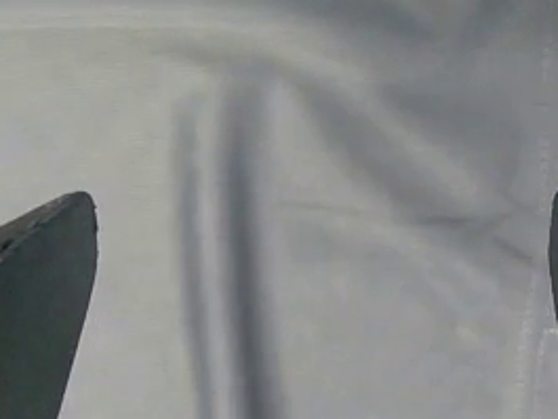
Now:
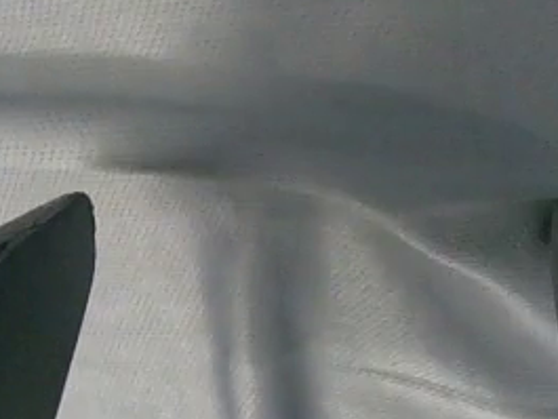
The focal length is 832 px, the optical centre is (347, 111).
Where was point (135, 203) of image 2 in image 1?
[126, 76]
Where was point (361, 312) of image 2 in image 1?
[289, 153]
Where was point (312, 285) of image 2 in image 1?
[254, 134]
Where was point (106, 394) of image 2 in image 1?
hidden
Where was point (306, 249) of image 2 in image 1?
[251, 104]
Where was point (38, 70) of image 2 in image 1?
out of view
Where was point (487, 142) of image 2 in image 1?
[374, 10]
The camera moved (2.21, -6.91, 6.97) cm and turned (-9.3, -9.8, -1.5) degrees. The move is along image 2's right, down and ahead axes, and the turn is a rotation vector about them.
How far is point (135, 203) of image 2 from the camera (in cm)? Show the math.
Same point in image 1: (126, 76)
Lens distortion: small
Without the rotation = (126, 76) rotated by (9.3, 9.8, 1.5) degrees = (273, -63)
Shift in y = -63 - 203 = -266 px
Pixels from centre = -63 - 111 = -174 px
Depth = (focal length * move down - pixels from centre * move ahead) / shift = (832 * (-6.91) - (-174) * 6.97) / (-266) = (-5749.12 - (-1212.78)) / (-266) = -4536.34 / (-266) = 17.1 cm
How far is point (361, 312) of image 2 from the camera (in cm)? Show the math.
Same point in image 1: (289, 153)
Lens distortion: small
Without the rotation = (289, 153) rotated by (9.3, 9.8, 1.5) degrees = (433, 17)
Shift in y = 17 - 312 = -295 px
Pixels from centre = 17 - 111 = -94 px
Depth = (focal length * move down - pixels from centre * move ahead) / shift = (832 * (-6.91) - (-94) * 6.97) / (-295) = (-5749.12 - (-655.18)) / (-295) = -5093.94 / (-295) = 17.3 cm
